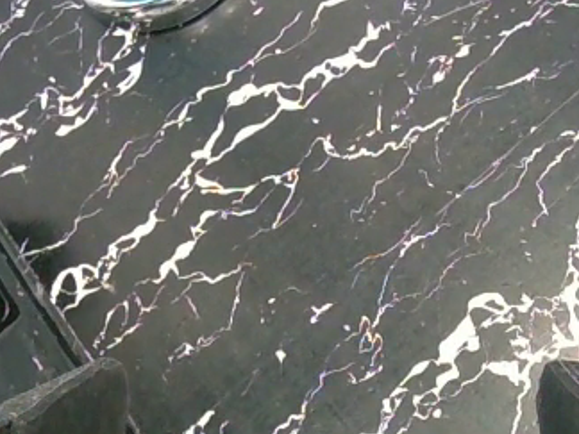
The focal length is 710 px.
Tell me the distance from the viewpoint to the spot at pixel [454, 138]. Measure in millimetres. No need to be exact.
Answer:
421 millimetres
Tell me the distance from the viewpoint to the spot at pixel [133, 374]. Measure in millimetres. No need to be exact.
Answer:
439 millimetres
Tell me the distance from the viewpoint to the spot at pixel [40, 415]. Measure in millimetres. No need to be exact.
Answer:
109 millimetres
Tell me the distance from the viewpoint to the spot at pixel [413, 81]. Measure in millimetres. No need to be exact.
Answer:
443 millimetres
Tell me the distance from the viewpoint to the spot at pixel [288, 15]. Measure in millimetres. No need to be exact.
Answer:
491 millimetres
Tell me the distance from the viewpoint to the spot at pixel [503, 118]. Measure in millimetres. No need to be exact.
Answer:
415 millimetres
